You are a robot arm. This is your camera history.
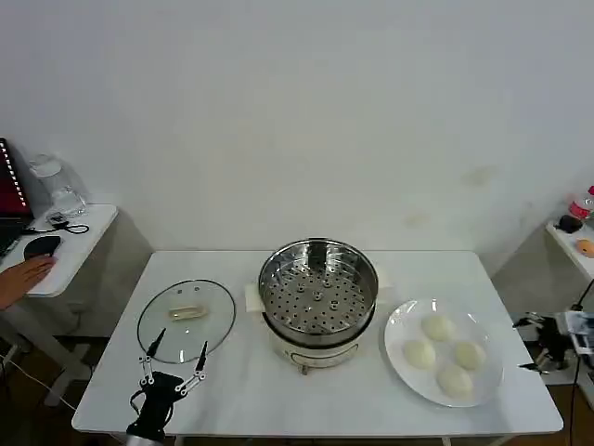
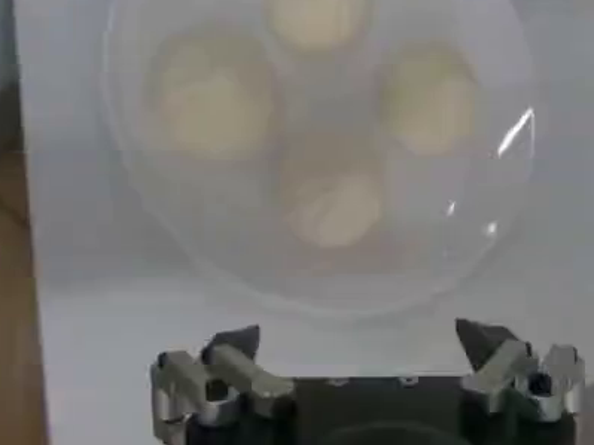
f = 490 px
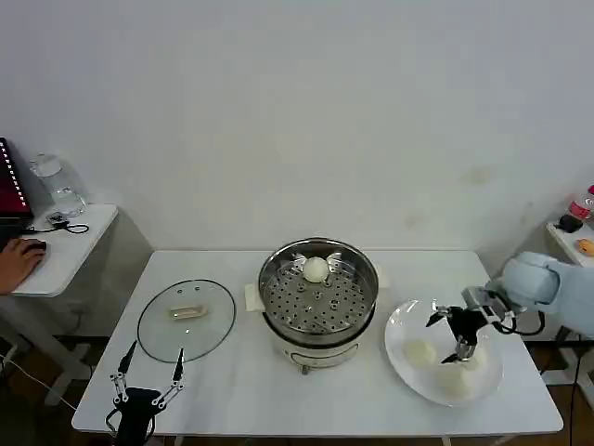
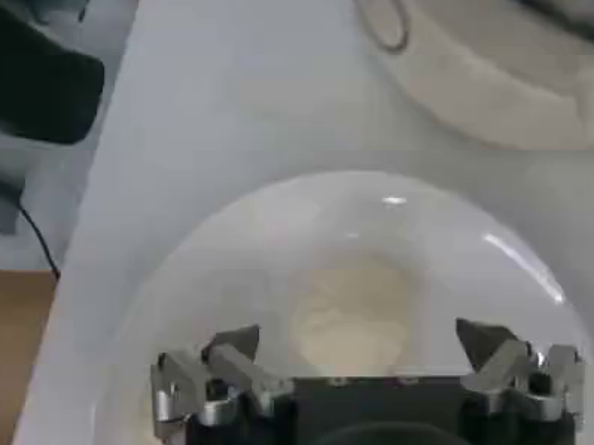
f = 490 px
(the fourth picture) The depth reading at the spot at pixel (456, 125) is 33.9 cm.
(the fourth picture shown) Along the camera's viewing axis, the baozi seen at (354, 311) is 31.8 cm out.
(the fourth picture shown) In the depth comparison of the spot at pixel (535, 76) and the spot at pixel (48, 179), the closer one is the spot at pixel (535, 76).
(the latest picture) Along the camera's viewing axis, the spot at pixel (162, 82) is 35.9 cm out.
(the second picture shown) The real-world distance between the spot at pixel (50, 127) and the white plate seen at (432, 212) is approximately 26.3 cm.
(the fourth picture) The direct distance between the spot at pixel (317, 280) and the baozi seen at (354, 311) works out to 3.2 cm.
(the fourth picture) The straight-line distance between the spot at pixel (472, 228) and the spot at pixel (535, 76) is 10.4 cm.
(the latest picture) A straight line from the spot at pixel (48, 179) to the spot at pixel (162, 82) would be 59.0 cm long.
